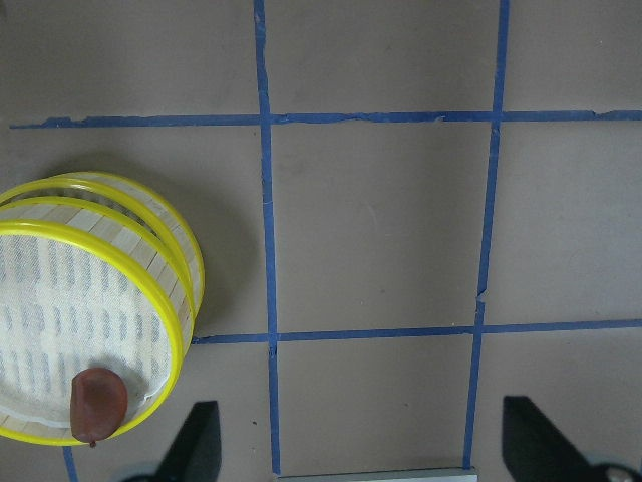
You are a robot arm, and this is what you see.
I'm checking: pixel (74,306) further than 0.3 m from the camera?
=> yep
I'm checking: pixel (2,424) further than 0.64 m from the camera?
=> nope
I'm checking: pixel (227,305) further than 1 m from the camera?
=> nope
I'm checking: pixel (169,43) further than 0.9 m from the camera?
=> nope
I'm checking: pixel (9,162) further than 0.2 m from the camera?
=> yep
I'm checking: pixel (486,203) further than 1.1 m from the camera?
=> nope
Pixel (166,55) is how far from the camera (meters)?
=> 0.441
